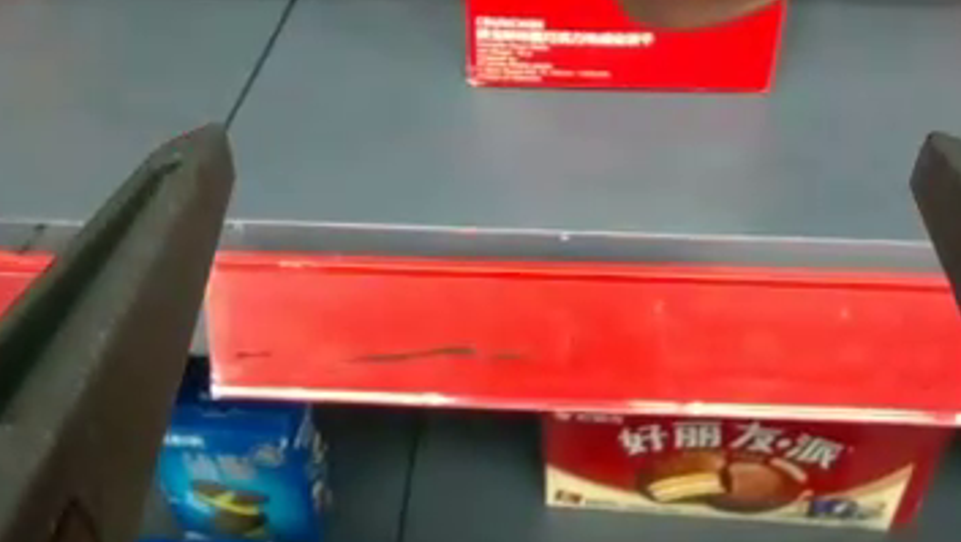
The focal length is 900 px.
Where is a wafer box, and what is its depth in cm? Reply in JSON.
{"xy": [679, 467], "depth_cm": 58.9}
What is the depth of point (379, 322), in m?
0.23
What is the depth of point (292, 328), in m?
0.23
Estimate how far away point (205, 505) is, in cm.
56.3
